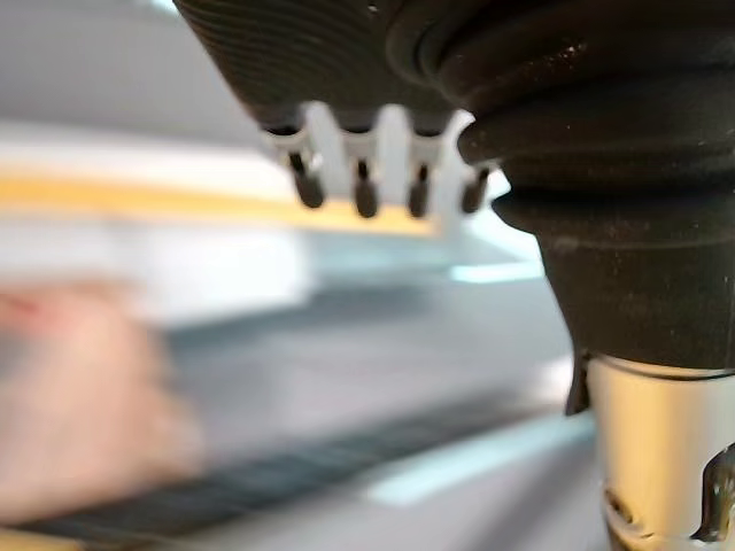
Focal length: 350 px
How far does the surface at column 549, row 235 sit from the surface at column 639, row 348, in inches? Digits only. 1.4
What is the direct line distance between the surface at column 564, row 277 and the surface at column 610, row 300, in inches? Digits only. 0.4
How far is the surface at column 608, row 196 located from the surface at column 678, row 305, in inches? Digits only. 1.1
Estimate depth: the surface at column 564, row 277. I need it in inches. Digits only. 3.1
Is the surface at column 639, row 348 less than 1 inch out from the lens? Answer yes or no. No
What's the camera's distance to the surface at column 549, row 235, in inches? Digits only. 2.8
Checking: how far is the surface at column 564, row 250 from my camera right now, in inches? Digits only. 2.9
